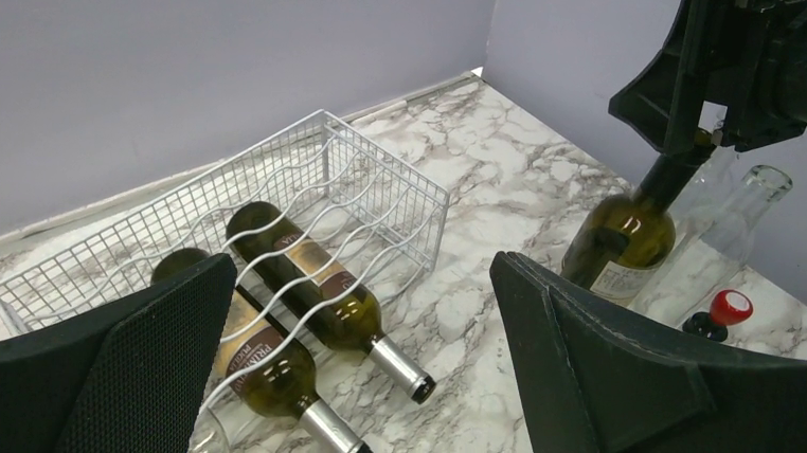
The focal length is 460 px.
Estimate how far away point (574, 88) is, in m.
0.804
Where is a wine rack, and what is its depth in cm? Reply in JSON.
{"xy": [355, 196], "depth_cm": 67.6}
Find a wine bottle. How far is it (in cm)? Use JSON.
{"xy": [346, 323], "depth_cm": 46.0}
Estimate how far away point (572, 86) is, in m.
0.808
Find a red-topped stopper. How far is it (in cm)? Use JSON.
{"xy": [730, 307], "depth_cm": 49.2}
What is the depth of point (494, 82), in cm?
95.7
